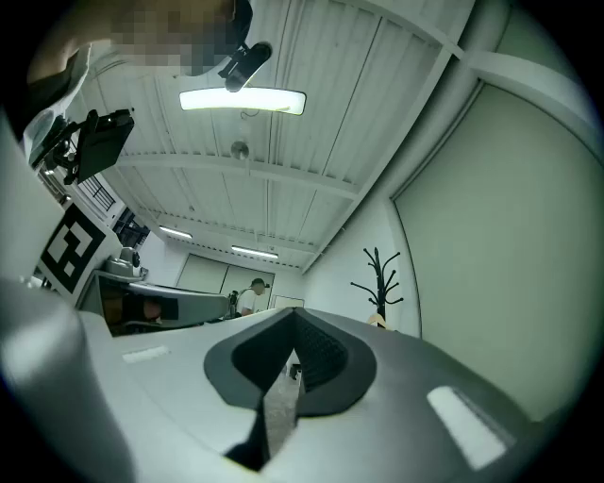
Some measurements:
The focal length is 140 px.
Question: How far does the coat rack at (379,278) lie from the point of view of this shot, in feet?
Answer: 2.9

Question: What's the as-the-crow-flies distance from the spot at (336,232) to the coat rack at (379,278), in feet?
Answer: 5.7

Question: Camera-to-spot at (261,188) range, in feet?
Answer: 7.1

Question: Compute the depth of the spot at (210,272) in camera coordinates. Give it in feet.
Answer: 15.2

Question: Report the point-to-point distance between the spot at (261,188) and the spot at (319,195). Give it in feet.
Answer: 3.0

